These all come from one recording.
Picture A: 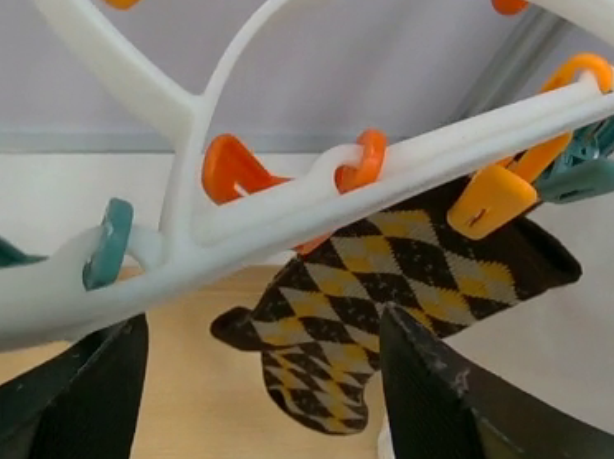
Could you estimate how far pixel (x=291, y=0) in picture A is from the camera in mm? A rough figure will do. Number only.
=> 119
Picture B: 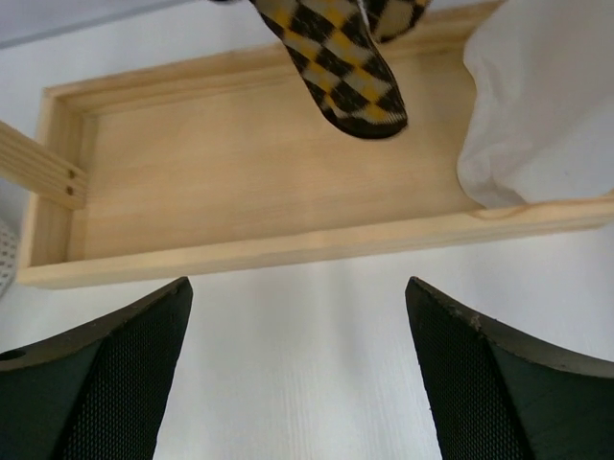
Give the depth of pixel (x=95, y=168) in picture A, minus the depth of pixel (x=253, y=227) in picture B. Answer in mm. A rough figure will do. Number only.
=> 243
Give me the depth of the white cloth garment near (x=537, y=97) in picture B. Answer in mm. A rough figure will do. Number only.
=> 298
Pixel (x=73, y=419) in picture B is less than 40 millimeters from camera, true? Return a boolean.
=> false
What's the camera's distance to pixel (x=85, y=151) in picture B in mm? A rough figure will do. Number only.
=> 465
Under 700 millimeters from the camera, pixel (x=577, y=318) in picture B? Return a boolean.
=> true
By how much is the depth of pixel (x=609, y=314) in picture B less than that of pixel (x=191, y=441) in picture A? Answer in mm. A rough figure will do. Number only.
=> 210
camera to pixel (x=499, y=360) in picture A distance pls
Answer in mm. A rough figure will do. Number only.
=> 472
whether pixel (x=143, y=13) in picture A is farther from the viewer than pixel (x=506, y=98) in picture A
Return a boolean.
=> false
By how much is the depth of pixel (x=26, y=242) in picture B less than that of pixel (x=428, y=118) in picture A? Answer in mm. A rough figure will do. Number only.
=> 375
